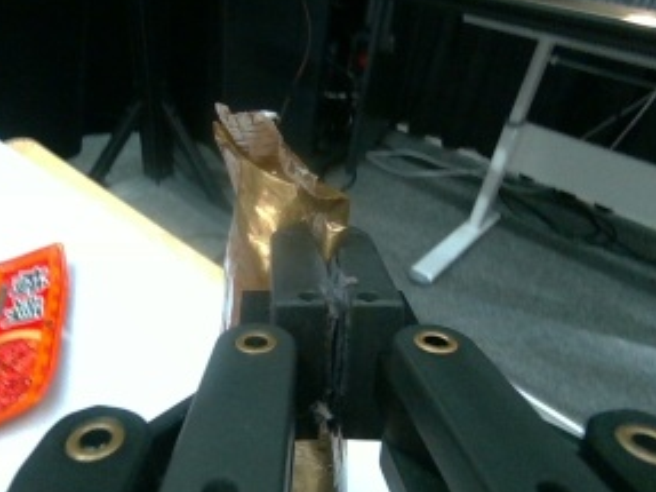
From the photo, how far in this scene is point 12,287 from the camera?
1.336ft

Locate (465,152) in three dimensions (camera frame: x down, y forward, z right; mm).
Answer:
(-391, 2152, 562)

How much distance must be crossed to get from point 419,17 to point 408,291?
3.742 ft

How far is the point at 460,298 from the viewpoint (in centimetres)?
147.0

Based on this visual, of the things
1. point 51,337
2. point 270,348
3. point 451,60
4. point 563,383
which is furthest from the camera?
point 451,60

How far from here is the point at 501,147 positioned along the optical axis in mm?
1527

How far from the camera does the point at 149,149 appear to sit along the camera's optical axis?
1621mm

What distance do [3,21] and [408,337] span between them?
1.477m

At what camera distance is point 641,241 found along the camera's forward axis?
6.003ft

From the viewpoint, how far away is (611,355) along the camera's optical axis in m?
1.383

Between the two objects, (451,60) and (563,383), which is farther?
(451,60)

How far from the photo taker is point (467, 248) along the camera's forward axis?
161.7 centimetres

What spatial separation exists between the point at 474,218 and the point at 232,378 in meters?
1.692

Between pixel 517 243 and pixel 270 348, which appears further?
pixel 517 243

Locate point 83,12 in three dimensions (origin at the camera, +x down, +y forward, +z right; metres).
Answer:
(-0.669, 1.335, -0.698)

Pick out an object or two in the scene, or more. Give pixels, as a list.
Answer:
- crinkled bag [273,202]

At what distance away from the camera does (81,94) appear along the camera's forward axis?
1.445m

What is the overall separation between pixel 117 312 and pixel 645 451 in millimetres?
421
